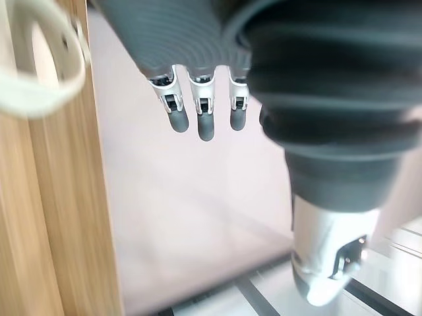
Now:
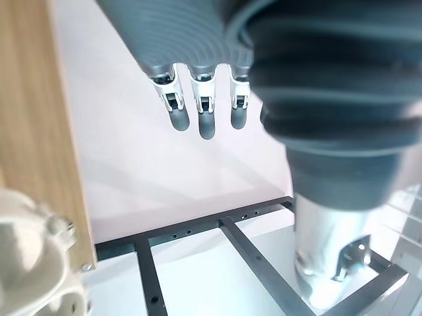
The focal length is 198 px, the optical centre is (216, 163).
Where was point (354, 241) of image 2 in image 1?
on the gripper
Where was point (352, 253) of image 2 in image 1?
on the gripper
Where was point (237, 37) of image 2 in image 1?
on the gripper
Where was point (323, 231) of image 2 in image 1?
on the gripper
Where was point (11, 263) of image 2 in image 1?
out of view
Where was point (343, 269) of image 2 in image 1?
on the gripper
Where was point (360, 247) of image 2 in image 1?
on the gripper
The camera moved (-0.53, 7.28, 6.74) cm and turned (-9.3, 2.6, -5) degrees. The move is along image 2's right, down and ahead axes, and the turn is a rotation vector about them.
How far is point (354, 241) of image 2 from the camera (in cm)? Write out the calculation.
In image 1: it moves with the camera, so can't triangulate
Depth: about 6.4 cm
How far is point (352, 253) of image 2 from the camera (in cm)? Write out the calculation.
In image 1: it moves with the camera, so can't triangulate
Depth: about 6.8 cm
